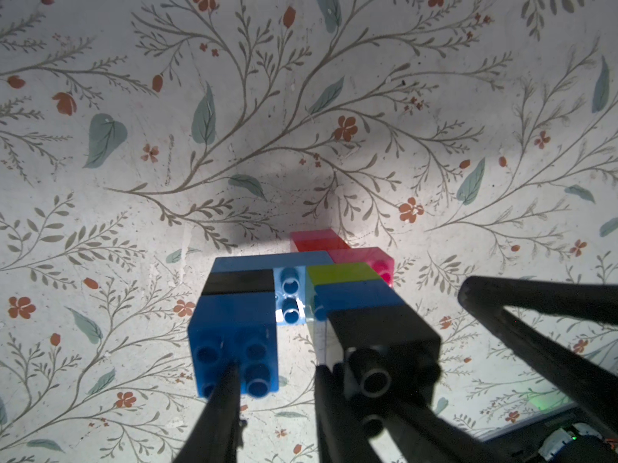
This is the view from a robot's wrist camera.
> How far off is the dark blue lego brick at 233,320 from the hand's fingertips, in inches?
1.1 in
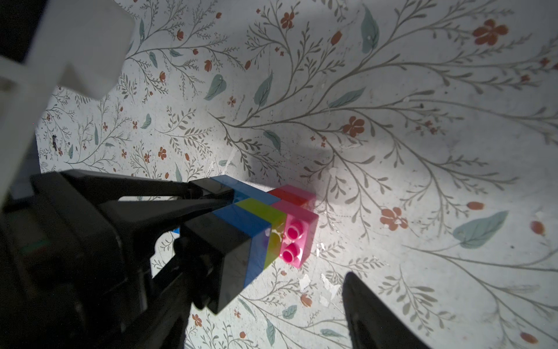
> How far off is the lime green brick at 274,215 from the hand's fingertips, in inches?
1.4 in
